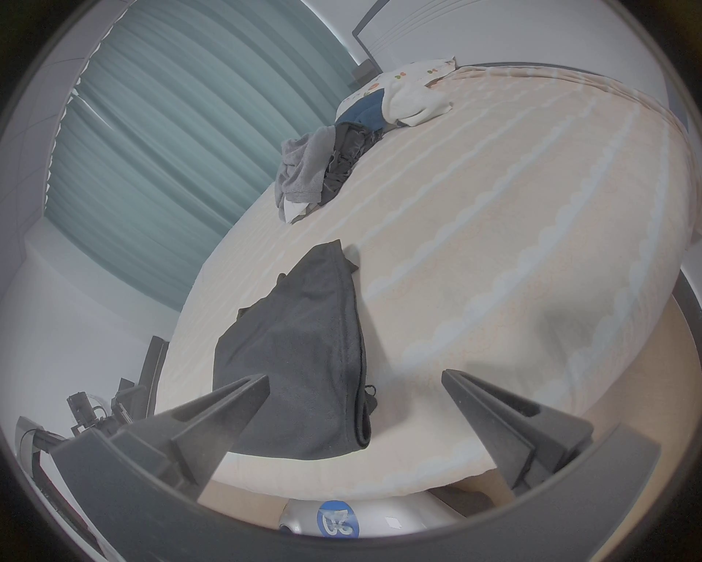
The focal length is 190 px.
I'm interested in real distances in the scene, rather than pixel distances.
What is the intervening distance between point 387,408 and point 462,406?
0.226 feet

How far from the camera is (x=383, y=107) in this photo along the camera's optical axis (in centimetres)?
32.6

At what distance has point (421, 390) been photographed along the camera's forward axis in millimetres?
117

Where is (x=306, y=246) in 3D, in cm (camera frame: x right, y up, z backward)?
(-7.6, 6.1, -32.2)

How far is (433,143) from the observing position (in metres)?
0.261

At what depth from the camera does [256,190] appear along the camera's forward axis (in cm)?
141.2

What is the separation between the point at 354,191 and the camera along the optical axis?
1.070 ft

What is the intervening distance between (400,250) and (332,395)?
0.489 ft

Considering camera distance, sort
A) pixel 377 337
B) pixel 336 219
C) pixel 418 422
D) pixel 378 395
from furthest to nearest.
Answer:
pixel 336 219, pixel 377 337, pixel 378 395, pixel 418 422

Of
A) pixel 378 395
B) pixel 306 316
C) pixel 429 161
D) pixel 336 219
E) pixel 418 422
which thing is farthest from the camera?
pixel 336 219

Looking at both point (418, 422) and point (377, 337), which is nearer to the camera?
point (418, 422)

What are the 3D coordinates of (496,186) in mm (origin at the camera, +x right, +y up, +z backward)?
(152, 99, -154)

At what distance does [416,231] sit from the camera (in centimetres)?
19.2

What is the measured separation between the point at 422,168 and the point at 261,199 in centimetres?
109.0

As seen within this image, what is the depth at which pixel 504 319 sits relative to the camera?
0.106m

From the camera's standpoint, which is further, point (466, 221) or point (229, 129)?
point (229, 129)

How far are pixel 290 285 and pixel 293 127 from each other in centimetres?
152.4

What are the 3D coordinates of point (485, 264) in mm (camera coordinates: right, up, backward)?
(107, 13, -132)

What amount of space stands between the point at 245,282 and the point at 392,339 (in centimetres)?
40.5

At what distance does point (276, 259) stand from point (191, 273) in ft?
6.916

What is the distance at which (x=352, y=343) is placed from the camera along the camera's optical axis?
0.151 metres

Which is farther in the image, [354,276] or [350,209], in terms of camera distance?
[350,209]

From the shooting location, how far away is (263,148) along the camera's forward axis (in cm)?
120.3
